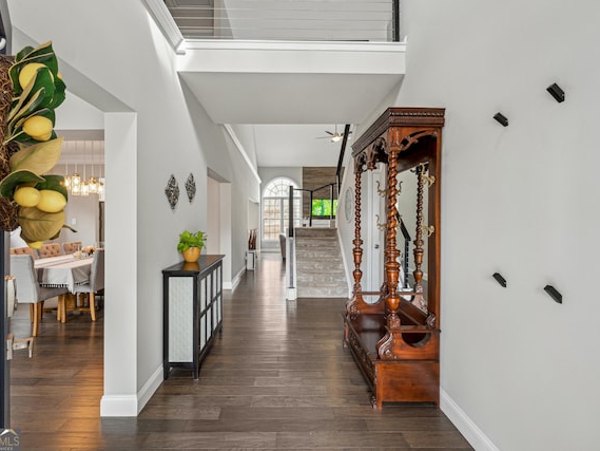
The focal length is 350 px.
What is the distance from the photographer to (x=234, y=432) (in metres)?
2.32

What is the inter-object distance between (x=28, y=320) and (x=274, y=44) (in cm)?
471

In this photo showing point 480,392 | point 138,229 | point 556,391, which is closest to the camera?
point 556,391

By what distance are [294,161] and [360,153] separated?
32.7 feet

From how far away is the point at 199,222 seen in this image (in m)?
4.25

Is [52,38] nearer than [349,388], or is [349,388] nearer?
[52,38]

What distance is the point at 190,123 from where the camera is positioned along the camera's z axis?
3.88 m

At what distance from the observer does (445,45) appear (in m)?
2.63

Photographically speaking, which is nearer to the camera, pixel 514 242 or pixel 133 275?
pixel 514 242

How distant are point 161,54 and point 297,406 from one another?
3121 millimetres

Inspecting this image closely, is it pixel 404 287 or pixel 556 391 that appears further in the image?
pixel 404 287

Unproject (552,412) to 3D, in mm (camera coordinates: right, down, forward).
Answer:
(1121, 831, 1593)

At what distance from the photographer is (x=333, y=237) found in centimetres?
735

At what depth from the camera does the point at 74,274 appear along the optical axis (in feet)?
14.6

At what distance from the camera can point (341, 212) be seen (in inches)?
276

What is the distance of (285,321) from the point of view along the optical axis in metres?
4.77

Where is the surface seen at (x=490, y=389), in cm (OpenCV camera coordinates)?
(109, 94, 204)

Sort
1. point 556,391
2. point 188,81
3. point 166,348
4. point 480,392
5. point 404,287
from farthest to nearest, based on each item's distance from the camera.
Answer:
point 404,287, point 188,81, point 166,348, point 480,392, point 556,391

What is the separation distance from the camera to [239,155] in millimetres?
8355

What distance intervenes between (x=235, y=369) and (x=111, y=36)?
2821mm

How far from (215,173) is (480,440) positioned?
4634 mm

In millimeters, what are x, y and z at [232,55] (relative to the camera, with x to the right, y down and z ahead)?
(-664, -1663, 3419)

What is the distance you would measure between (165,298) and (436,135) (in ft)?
8.47
